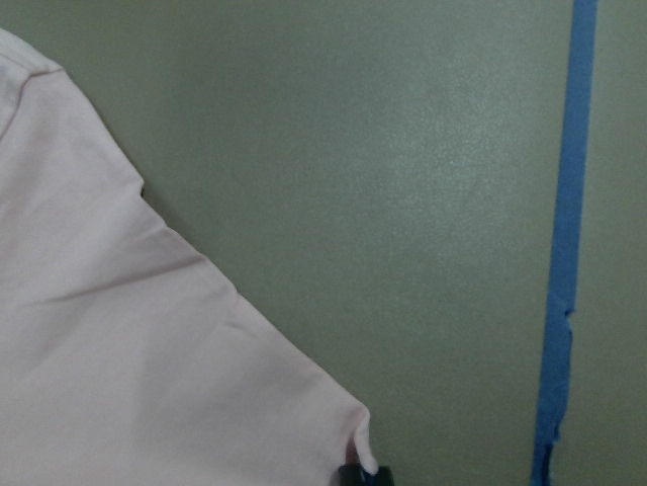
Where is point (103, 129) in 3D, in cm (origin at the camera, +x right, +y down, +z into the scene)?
(-8.8, -4.5, 18.7)

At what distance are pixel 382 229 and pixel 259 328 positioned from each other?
0.191 feet

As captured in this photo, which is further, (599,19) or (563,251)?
(599,19)

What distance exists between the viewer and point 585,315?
0.166m

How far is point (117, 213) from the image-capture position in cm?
17.5

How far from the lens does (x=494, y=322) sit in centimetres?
16.6

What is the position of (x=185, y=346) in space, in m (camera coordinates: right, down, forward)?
(-0.049, 0.037, 0.165)

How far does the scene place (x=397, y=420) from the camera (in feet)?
0.519

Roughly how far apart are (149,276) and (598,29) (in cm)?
21.0

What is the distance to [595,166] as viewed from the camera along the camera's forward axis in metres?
0.181

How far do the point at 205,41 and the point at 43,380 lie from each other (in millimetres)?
146

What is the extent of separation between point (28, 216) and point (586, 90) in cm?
22.6

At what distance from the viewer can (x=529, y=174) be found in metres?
0.181

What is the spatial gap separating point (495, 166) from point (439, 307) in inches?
2.37

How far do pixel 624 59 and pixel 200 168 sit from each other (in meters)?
0.180

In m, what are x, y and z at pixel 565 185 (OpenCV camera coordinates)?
(0.092, -0.021, 0.179)

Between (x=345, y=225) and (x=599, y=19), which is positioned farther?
(x=599, y=19)

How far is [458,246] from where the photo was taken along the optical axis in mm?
174

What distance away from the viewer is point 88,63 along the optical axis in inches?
7.72

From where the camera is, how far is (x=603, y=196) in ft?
0.582
